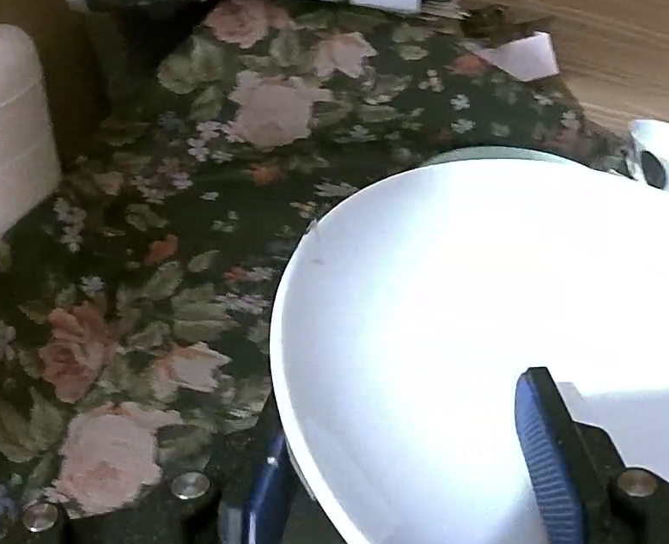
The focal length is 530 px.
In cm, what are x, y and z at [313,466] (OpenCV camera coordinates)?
(-0.4, 3.5, 9.2)

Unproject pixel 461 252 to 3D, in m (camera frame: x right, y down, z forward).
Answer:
(0.038, -0.006, 0.155)

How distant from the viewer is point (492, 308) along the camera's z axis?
0.482 feet

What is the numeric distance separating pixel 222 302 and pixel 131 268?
68mm

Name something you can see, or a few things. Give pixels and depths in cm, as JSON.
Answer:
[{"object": "bench", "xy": [113, 296], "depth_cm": 27.3}]

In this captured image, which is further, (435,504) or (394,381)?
(394,381)

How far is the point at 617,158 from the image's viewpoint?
42.9 centimetres

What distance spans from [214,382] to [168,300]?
5.8cm

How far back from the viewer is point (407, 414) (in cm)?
11.6

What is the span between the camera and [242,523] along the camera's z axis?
7.5 centimetres

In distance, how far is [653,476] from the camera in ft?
0.23

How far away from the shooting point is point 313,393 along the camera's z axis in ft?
0.36

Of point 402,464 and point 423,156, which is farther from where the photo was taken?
point 423,156

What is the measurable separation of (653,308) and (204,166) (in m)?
0.28

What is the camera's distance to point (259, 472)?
8.6cm

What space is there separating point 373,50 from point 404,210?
18.9 centimetres

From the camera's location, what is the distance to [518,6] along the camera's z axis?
1.278 ft

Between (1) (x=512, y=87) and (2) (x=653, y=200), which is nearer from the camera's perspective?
(2) (x=653, y=200)
